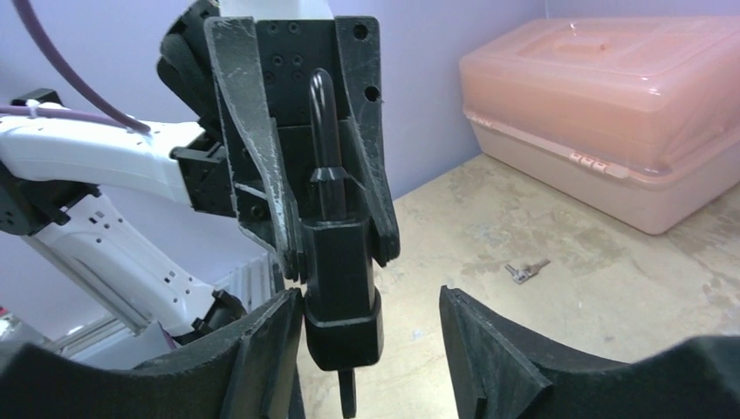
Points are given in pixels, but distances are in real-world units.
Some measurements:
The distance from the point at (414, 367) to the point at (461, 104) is 0.538 metres.
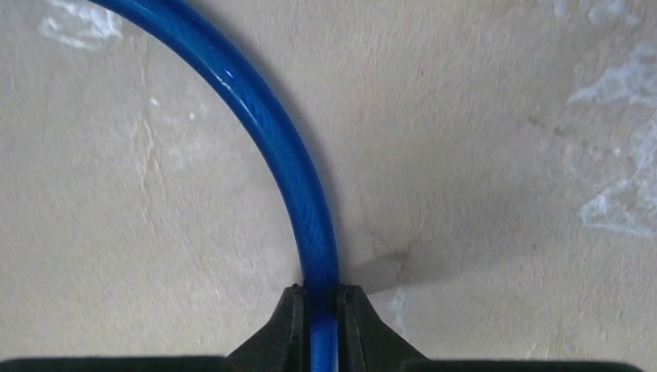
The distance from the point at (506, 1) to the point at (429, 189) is 0.056 metres.
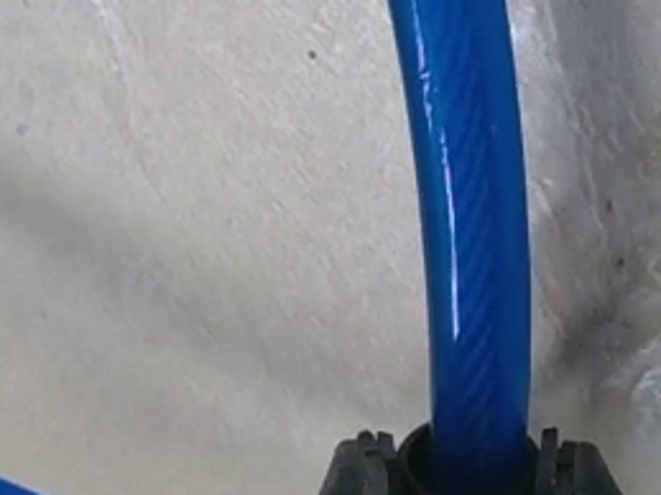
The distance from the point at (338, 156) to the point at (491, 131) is 0.050 metres.
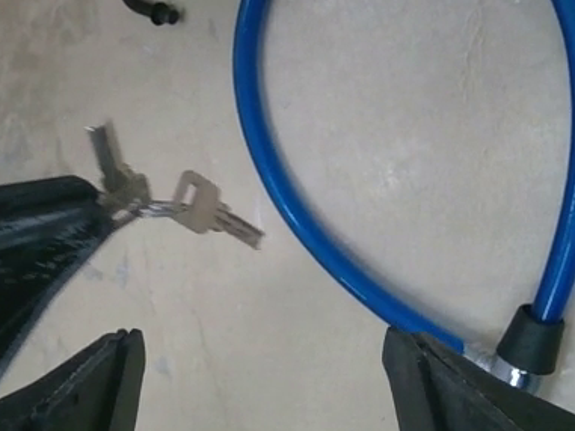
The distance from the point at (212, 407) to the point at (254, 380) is 0.050 metres.
